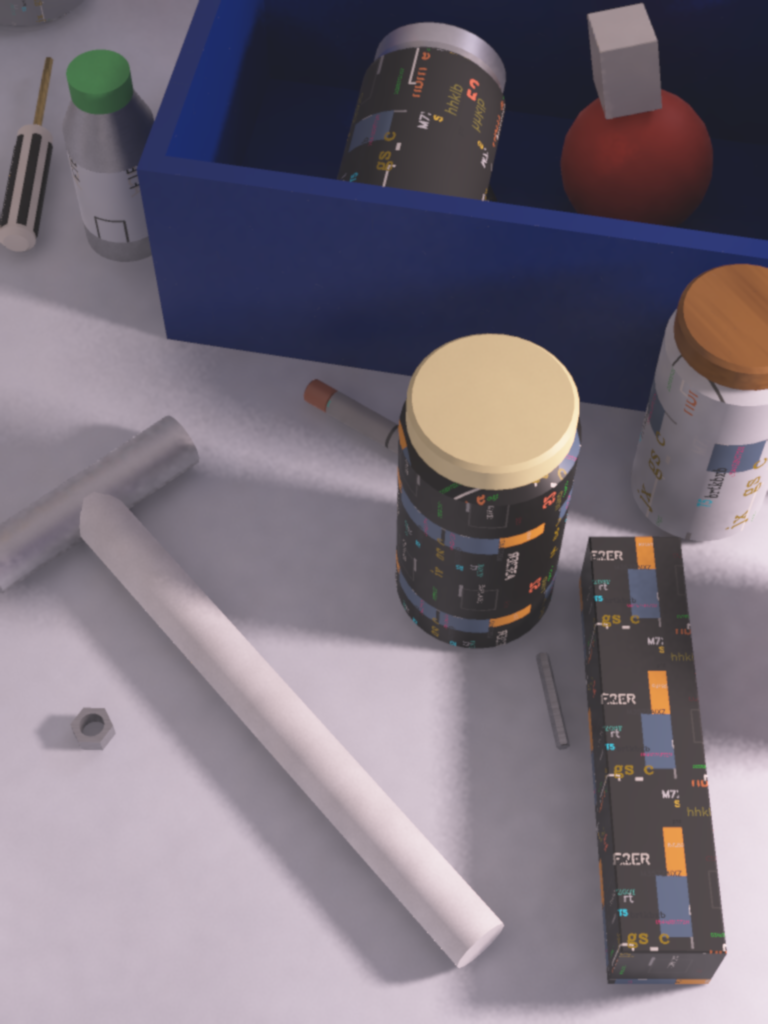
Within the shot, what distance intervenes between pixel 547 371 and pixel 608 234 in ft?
0.329

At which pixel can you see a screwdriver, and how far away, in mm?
(28, 177), 836 mm

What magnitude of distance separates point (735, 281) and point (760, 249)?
0.112 feet

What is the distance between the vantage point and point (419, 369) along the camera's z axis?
2.020 feet

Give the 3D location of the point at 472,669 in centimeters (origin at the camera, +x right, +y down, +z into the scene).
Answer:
(3.9, 7.0, 70.7)

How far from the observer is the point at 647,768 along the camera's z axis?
2.088 feet

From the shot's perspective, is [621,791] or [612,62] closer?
[621,791]

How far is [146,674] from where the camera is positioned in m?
0.705

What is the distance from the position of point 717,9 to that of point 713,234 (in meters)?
0.183

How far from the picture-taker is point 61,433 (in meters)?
0.774

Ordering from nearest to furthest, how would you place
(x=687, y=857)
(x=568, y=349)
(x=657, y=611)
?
(x=687, y=857) → (x=657, y=611) → (x=568, y=349)

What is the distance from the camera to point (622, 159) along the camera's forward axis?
779mm

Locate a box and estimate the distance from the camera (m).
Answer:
(648, 766), 0.637 m

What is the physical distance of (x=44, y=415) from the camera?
0.780 metres

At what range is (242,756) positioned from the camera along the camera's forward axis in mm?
684

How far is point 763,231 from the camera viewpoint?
0.826 meters

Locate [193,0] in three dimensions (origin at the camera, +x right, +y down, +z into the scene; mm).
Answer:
(-112, -301, 940)

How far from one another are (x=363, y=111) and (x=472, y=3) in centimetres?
11.0

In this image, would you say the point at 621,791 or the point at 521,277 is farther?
the point at 521,277
